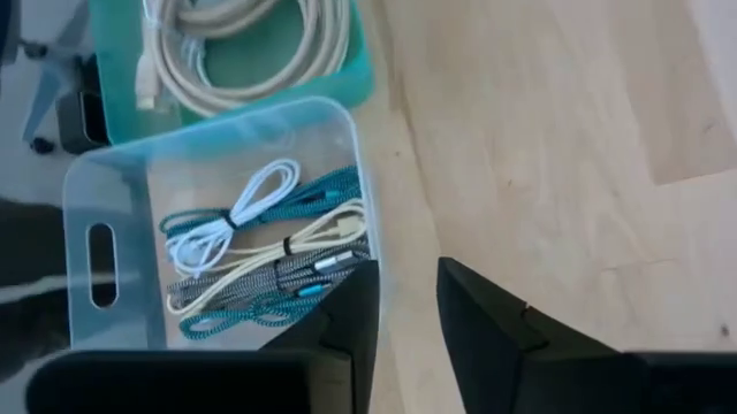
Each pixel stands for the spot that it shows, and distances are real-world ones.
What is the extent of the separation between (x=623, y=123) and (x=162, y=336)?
1.235 feet

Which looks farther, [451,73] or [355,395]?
[451,73]

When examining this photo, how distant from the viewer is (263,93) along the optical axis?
0.261 m

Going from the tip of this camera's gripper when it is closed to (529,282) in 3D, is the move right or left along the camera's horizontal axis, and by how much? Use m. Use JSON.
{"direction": "right", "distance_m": 0.095}

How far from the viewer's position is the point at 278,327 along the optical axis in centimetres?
27.3

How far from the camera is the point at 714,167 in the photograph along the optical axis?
0.226 m

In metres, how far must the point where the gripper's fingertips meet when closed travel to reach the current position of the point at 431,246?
0.156

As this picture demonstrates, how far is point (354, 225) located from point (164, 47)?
0.194 metres

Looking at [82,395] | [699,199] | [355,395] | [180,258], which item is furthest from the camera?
[180,258]

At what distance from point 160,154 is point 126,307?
0.120 metres

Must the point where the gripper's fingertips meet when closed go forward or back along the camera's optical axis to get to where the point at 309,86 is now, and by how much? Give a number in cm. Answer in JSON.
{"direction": "forward", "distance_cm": 12.4}

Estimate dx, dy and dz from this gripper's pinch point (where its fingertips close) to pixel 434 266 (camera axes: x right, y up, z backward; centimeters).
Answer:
(3.5, -2.1, -15.1)

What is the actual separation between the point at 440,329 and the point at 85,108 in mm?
310

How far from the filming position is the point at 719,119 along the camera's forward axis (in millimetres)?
228

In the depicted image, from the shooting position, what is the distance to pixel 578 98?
0.810 feet

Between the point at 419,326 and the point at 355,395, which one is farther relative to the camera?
the point at 419,326

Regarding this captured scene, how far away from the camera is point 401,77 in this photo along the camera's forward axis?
276 mm

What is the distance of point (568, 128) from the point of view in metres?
0.247

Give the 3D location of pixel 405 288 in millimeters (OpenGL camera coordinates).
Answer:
(26, -56, -263)

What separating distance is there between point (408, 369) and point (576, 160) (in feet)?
0.597

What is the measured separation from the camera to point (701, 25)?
23.4 centimetres

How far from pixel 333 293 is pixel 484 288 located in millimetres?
33

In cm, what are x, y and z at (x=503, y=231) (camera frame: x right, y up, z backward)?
(9.1, -1.5, -25.2)

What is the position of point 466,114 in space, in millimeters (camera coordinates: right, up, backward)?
(69, 68, -263)

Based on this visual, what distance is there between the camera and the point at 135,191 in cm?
29.9

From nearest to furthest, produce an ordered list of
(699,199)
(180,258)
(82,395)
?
1. (82,395)
2. (699,199)
3. (180,258)

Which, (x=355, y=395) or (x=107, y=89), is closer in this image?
(x=355, y=395)
